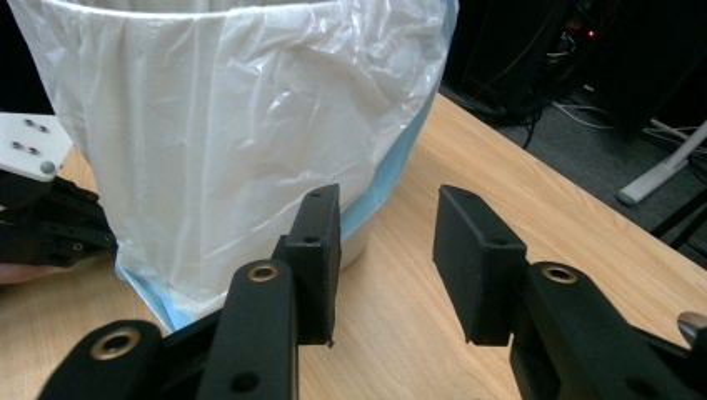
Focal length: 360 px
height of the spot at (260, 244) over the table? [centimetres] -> Its height is 14 centimetres.
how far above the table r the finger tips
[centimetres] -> The drop is 21 centimetres.
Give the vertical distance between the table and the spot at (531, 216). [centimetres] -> It's 0 centimetres up.
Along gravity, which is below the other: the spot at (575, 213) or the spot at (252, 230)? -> It's the spot at (575, 213).
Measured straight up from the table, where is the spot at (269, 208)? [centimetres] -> Its height is 16 centimetres.
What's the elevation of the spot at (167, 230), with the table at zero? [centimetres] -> It's 14 centimetres up.
